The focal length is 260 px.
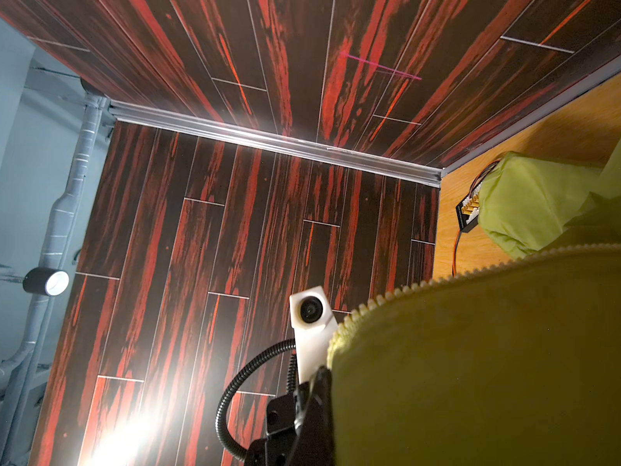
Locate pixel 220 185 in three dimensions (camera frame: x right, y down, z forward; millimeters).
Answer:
(-255, -130, 776)

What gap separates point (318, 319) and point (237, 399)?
63.4 centimetres

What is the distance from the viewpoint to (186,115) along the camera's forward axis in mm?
744

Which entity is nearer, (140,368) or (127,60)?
(127,60)

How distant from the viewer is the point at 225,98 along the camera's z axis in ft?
2.005

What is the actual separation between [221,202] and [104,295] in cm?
37.0

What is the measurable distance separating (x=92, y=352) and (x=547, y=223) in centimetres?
101.3

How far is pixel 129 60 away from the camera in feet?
1.764

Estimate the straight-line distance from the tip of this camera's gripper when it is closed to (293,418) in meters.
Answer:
0.117

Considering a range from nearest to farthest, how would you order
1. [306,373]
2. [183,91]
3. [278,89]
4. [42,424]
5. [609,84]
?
[306,373] < [609,84] < [278,89] < [183,91] < [42,424]

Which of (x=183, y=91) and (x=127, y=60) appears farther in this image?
(x=183, y=91)

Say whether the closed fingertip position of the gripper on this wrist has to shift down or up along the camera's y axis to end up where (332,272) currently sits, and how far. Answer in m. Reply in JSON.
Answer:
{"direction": "down", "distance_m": 0.058}

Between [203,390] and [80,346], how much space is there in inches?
12.80

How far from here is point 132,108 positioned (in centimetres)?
75.2

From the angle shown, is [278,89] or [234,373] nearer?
[278,89]

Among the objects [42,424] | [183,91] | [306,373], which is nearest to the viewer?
[306,373]

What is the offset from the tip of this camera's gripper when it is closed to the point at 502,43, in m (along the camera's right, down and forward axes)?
(0.255, -0.292, 0.236)

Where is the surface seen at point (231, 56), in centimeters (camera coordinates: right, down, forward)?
(-13.4, -28.8, 46.3)

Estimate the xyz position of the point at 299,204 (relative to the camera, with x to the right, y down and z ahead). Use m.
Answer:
(-0.028, -0.080, 0.780)

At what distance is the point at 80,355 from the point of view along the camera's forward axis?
2.351ft

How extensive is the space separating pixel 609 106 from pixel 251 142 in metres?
0.742

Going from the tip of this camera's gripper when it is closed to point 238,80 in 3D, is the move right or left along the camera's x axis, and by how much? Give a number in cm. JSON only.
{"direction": "left", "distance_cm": 14.7}

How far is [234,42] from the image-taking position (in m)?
0.428

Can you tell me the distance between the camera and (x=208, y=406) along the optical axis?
0.715 metres

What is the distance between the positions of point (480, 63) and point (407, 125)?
0.203 metres

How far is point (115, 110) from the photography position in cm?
75.9

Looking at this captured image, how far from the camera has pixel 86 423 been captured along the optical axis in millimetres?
701
